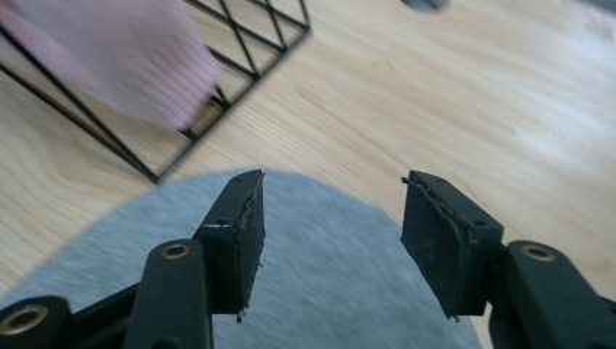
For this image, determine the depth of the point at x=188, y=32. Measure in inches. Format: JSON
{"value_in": 6.2}
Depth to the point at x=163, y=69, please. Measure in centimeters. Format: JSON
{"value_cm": 15.9}
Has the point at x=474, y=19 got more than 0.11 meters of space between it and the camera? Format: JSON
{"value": true}
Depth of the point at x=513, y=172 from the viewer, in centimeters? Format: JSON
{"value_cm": 20.4}
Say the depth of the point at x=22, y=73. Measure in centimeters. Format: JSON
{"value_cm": 20.6}
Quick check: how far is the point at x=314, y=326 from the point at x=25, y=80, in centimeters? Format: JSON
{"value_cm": 23.6}
